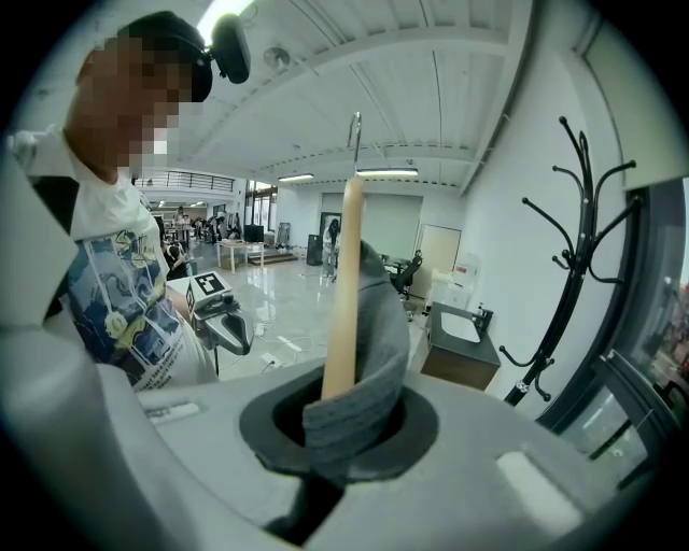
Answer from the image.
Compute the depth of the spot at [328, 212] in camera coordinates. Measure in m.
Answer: 5.092 m
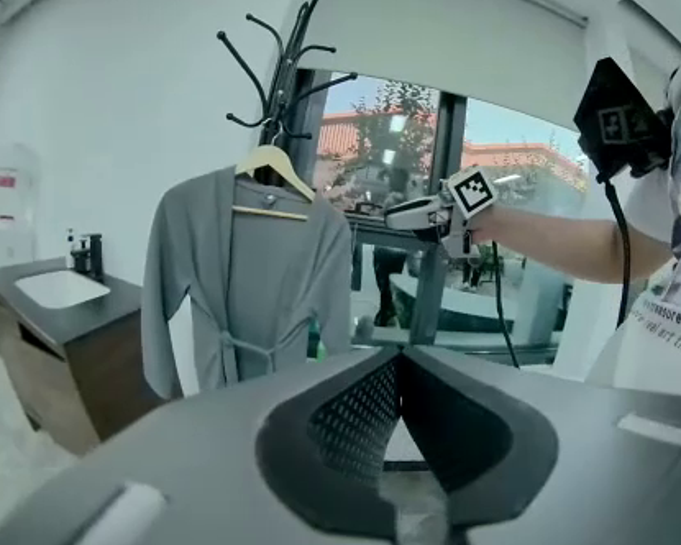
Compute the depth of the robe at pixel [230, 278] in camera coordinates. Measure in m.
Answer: 0.594 m
